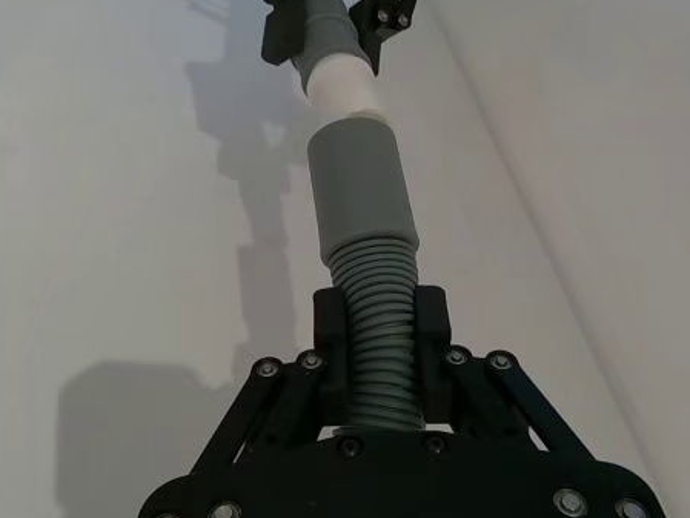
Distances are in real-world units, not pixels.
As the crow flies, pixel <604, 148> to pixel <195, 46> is 0.356 m.
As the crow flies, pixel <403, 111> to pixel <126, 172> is 0.287 m.
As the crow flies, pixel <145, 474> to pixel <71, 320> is 0.067 m.
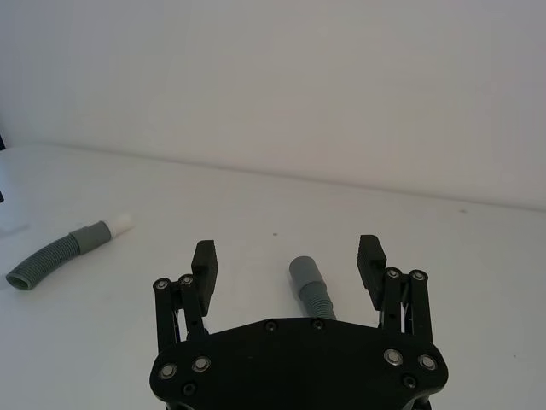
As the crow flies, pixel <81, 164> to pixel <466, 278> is 0.583 m.
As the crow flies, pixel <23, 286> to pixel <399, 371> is 0.355 m.
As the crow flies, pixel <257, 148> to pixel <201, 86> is 0.122 m.
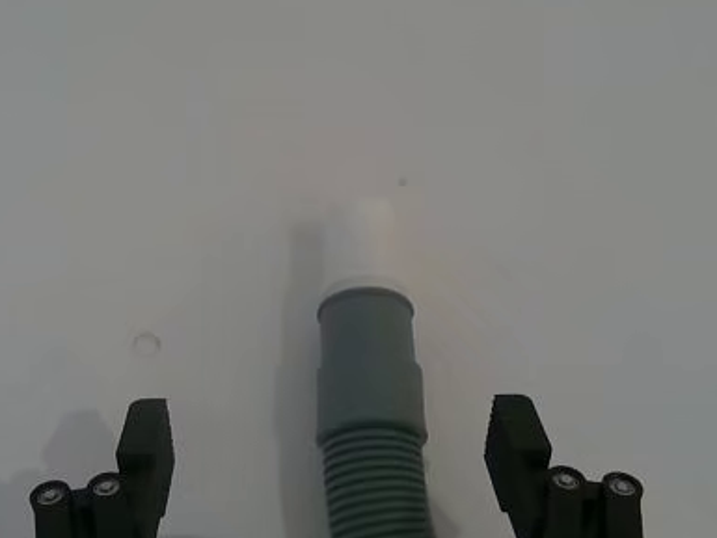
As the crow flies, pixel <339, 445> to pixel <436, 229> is 0.085 m.
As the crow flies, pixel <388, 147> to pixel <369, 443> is 0.111 m.
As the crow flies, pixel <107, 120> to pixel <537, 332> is 0.152 m.
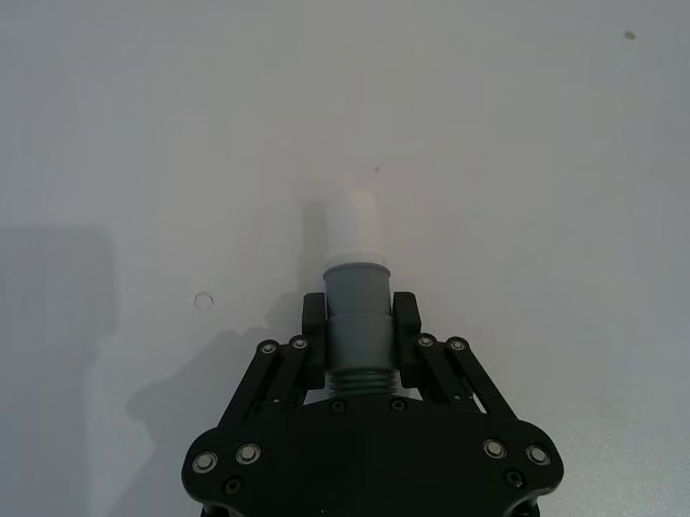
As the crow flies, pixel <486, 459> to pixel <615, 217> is 0.138 m.
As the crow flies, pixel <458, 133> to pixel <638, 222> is 0.087 m.
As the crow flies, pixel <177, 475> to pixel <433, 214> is 0.139 m.
